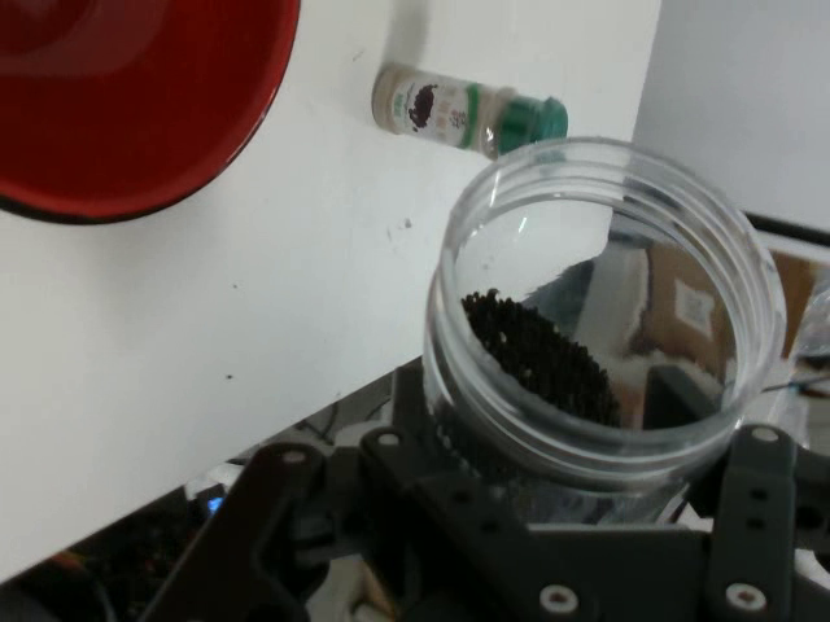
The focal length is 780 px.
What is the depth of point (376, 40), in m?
0.422
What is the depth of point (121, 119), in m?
0.268
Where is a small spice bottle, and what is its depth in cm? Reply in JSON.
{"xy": [464, 115], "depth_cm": 40.5}
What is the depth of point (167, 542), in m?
0.746
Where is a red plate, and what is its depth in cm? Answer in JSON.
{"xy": [131, 97], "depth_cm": 27.3}
